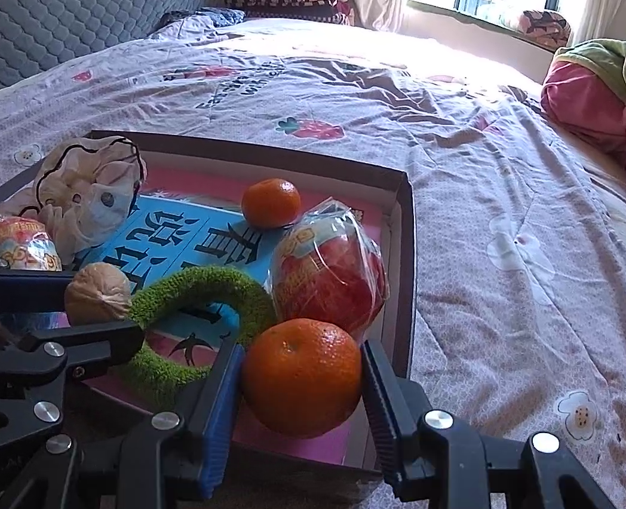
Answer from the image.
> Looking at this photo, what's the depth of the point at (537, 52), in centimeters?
208.8 centimeters
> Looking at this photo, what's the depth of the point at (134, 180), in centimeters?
20.9 centimeters
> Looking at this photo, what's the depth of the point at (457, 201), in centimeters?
31.1 centimeters
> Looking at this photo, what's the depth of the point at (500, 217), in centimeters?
29.2 centimeters
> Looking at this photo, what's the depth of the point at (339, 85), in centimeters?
55.4 centimeters
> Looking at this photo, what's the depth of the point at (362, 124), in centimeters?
43.4 centimeters
